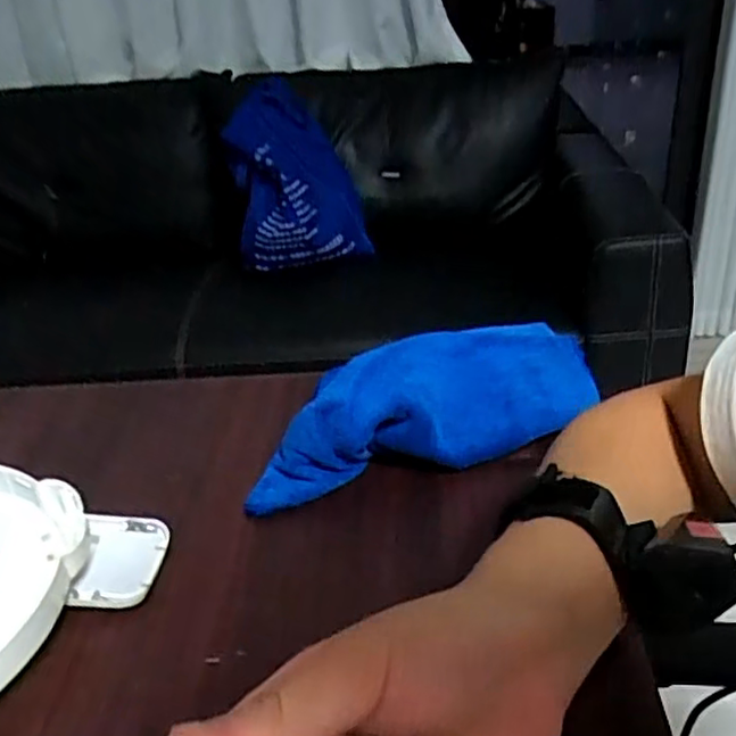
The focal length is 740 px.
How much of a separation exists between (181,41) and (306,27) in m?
0.35

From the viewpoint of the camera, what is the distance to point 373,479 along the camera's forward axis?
52.1cm

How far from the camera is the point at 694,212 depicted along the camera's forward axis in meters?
2.15

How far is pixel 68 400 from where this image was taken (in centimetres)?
65.5

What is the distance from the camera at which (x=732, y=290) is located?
225.8 cm

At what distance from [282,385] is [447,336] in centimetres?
16.1

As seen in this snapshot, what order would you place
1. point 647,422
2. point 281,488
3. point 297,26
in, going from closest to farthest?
point 647,422 → point 281,488 → point 297,26

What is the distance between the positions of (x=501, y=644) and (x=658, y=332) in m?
1.41

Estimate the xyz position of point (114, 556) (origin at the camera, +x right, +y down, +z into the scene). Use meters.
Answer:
(-0.157, 0.118, 0.466)

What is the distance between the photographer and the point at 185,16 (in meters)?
1.85

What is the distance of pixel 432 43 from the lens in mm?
1947

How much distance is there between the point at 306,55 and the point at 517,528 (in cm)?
179.6

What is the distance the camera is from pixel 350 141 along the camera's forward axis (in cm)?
175.1

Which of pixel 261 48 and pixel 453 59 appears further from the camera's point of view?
pixel 453 59

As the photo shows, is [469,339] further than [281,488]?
Yes

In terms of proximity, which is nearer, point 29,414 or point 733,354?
point 733,354

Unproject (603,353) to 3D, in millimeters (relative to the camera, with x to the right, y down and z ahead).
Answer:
(496, -30, 1524)

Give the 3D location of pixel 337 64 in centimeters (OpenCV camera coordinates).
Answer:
(-7.3, -76.7, 193.6)

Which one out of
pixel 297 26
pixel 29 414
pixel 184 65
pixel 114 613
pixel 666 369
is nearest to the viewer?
pixel 114 613

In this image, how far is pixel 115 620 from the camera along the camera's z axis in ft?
1.43

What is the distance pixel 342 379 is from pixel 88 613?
0.21 meters

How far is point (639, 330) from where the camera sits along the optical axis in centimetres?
148.3

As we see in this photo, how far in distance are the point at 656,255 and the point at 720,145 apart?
952 millimetres
